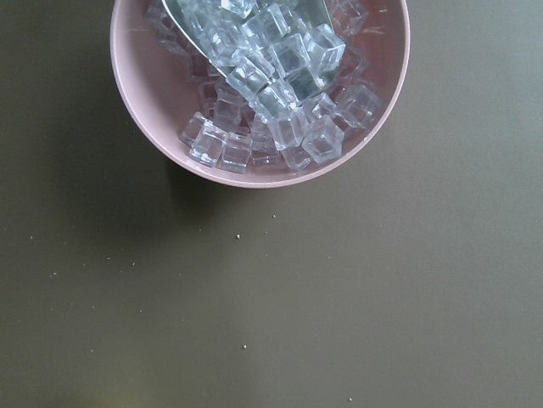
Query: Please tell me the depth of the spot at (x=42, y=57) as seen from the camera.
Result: 0.361 m
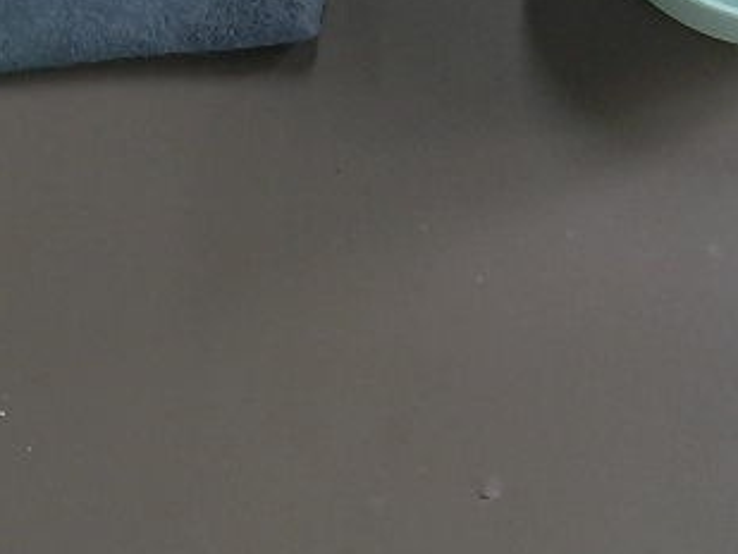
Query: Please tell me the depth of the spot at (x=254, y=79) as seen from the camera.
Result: 0.375 m
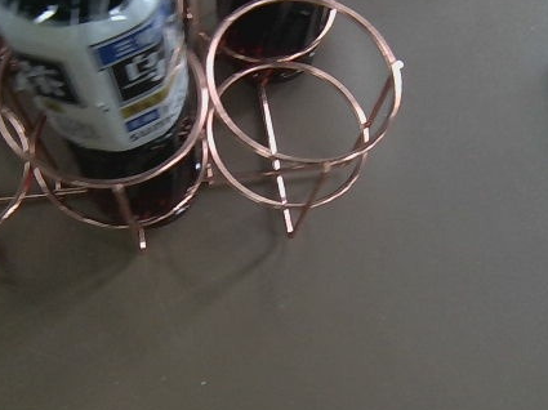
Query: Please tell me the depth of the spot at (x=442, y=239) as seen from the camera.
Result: 0.378 m
